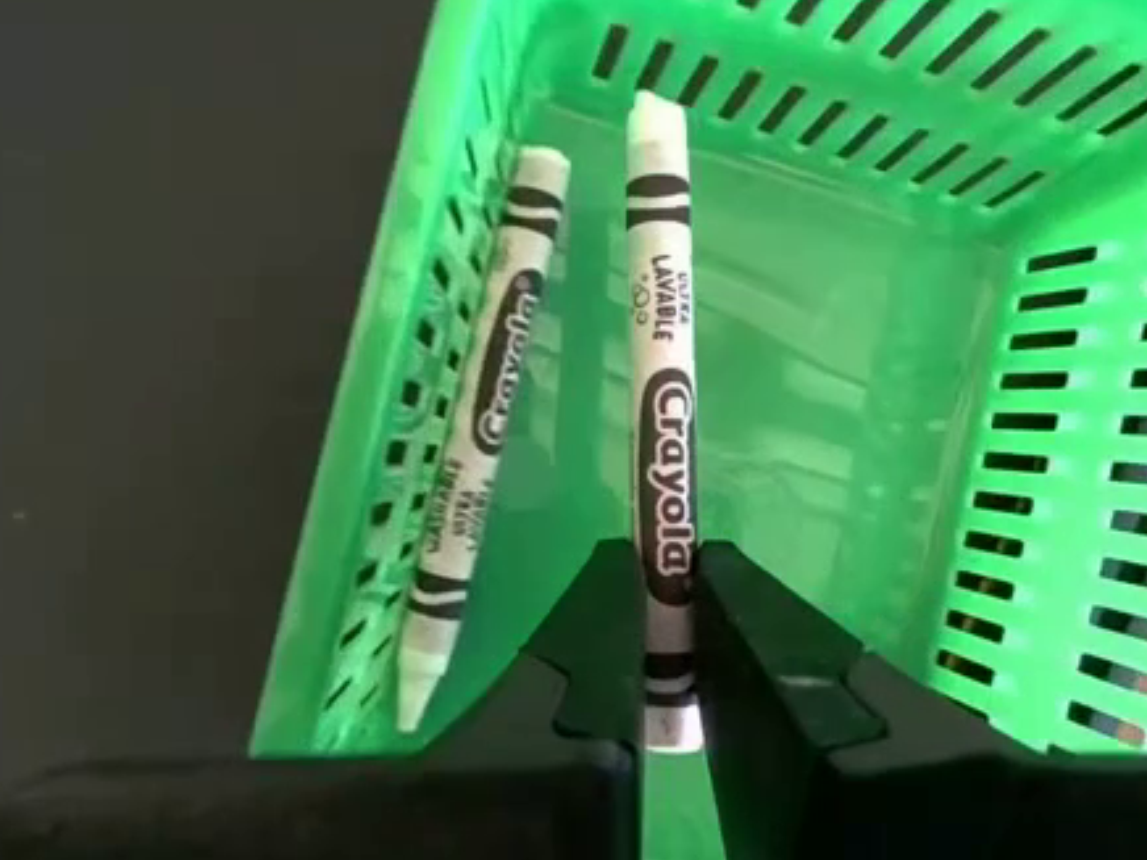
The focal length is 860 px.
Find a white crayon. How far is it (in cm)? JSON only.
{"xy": [530, 219], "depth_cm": 13.0}
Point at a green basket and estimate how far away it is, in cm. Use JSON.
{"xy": [1045, 180], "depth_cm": 13.7}
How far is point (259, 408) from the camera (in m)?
0.134
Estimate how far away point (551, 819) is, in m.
0.038
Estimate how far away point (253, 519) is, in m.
0.134
